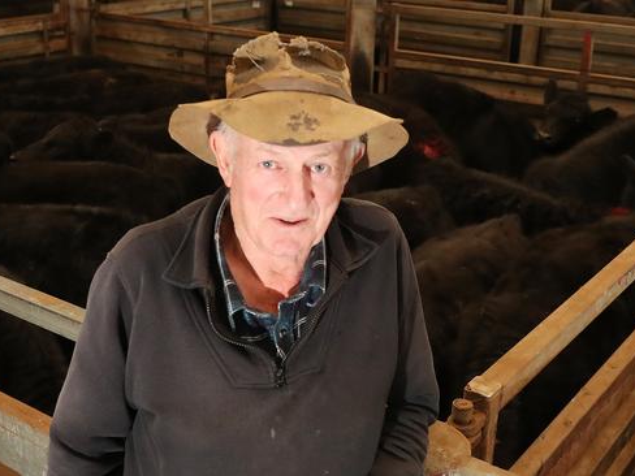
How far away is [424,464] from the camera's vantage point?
210cm

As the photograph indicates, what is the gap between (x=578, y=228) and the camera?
587cm

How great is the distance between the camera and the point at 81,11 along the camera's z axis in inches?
434

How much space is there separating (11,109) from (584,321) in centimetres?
775

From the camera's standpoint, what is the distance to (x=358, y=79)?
28.9 ft

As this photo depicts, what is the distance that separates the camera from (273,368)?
6.18 ft

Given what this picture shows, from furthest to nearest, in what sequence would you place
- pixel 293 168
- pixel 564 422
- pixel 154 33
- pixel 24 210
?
pixel 154 33
pixel 24 210
pixel 564 422
pixel 293 168

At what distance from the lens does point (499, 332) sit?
4.47 m

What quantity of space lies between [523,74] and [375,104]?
161cm

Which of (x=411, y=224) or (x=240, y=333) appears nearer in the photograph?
(x=240, y=333)

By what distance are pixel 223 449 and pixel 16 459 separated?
44.6 inches

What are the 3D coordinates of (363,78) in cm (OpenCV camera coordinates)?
(44, -152, 878)

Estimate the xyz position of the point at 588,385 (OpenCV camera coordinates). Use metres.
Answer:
(0.91, 0.49, 3.09)

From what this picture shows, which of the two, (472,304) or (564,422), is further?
(472,304)

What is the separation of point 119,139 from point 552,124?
12.3 ft

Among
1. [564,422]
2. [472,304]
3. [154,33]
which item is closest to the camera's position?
[564,422]

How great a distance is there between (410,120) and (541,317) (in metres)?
3.73

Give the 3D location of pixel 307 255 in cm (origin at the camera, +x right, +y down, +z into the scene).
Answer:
(-2, 4, 204)

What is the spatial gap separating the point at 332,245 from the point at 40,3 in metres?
12.5

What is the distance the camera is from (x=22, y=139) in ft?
27.6

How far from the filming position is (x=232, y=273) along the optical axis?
2.02m

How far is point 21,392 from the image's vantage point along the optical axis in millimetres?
3939

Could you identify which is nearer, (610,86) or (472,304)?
(472,304)
